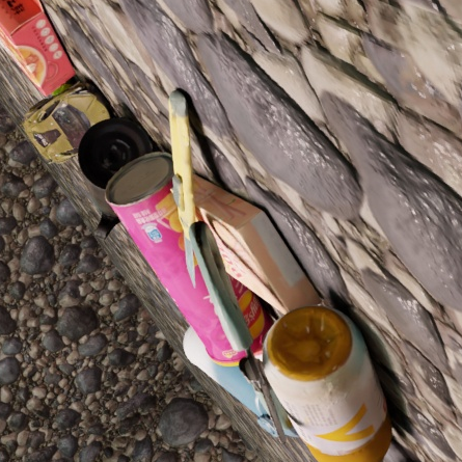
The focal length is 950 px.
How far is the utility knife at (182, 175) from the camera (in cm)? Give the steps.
Opposite edges: (175, 90), (192, 283)
Real size parallel to the image plane ≈ 14.2 cm
Apparent size = sqrt((192 - 175)^2 + (283 - 90)^2) = 194 px
Distance from the camera = focal length * real size / apparent size = 950 * 14.2 / 194 = 69.5 cm
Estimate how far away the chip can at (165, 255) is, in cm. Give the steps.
Opposite edges: (133, 159), (254, 352)
Real size parallel to the image plane ≈ 20.6 cm
Apparent size = sqrt((254 - 133)^2 + (352 - 159)^2) = 228 px
Distance from the camera = focal length * real size / apparent size = 950 * 20.6 / 228 = 85.8 cm
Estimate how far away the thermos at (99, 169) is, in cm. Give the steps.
Opposite edges: (146, 132), (99, 225)
Real size parallel to the image plane ≈ 10.6 cm
Apparent size = sqrt((146 - 99)^2 + (225 - 132)^2) = 104 px
Distance from the camera = focal length * real size / apparent size = 950 * 10.6 / 104 = 96.8 cm
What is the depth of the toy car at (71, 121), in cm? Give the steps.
Opposite edges: (34, 147), (101, 96)
Real size parallel to the image plane ≈ 8.8 cm
Apparent size = sqrt((101 - 34)^2 + (147 - 96)^2) = 84 px
Distance from the camera = focal length * real size / apparent size = 950 * 8.8 / 84 = 99.5 cm
